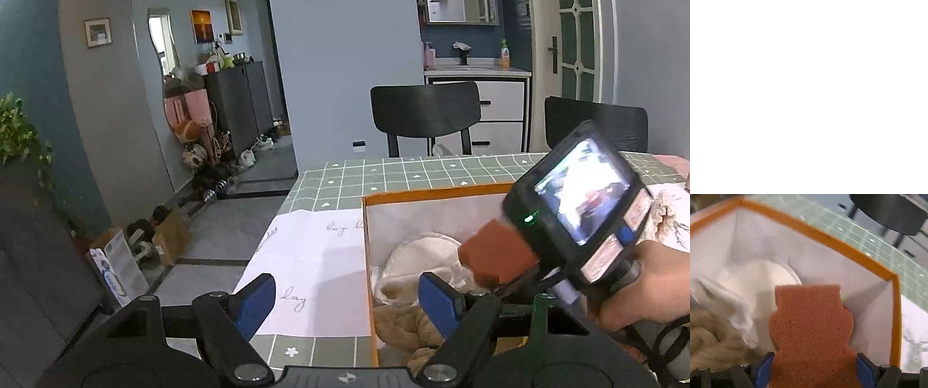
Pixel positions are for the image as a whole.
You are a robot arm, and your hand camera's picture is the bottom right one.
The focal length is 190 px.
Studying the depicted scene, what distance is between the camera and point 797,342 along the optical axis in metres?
0.13

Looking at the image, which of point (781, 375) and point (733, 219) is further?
point (733, 219)

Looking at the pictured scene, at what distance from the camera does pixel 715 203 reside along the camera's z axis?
1597 millimetres

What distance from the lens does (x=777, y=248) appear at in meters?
0.23

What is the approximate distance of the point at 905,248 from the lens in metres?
1.79

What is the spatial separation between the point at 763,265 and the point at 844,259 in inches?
4.05

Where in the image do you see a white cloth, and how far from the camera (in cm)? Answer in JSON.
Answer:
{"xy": [748, 288], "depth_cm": 22.2}

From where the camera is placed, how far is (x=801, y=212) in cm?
48.3

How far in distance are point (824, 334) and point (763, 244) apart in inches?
6.03

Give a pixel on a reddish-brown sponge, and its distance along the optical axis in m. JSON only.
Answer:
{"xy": [811, 333], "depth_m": 0.129}

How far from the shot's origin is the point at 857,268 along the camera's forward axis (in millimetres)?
216

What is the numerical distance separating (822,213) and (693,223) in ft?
1.40

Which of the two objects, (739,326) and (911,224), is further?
(911,224)

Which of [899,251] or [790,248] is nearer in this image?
[790,248]

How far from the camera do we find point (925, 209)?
60.95 inches

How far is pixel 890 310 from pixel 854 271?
0.07 meters

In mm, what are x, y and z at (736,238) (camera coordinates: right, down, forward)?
(-97, -72, 236)

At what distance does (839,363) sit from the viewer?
4.60 inches

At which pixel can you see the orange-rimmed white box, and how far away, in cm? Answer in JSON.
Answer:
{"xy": [819, 236], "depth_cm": 20.8}

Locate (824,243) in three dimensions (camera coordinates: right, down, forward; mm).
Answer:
(18, -54, 211)
